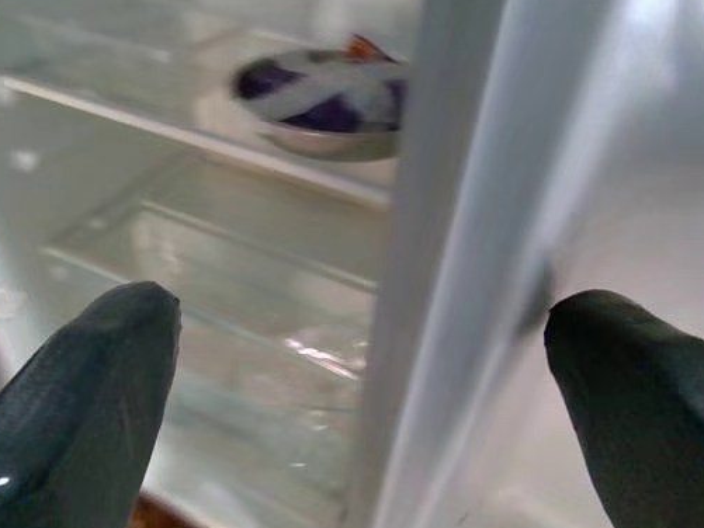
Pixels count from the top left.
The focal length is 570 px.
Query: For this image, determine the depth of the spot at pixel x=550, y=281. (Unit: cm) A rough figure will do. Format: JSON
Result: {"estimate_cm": 10}
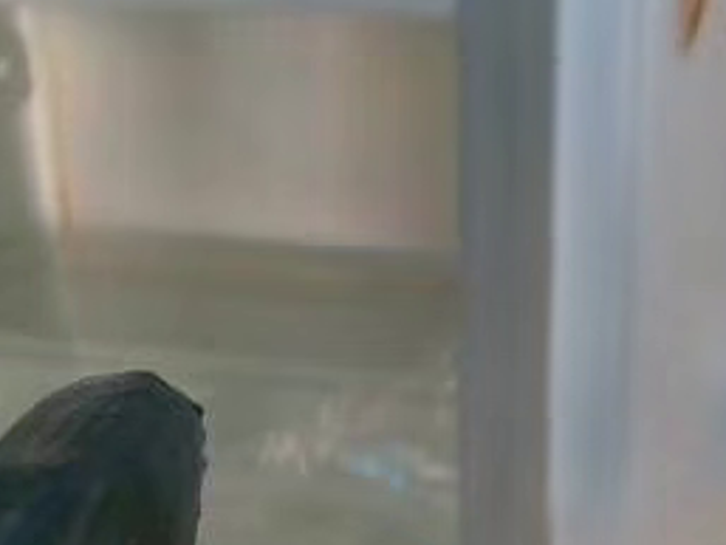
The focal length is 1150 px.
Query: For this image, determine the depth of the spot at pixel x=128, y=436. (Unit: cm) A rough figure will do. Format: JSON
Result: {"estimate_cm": 8}
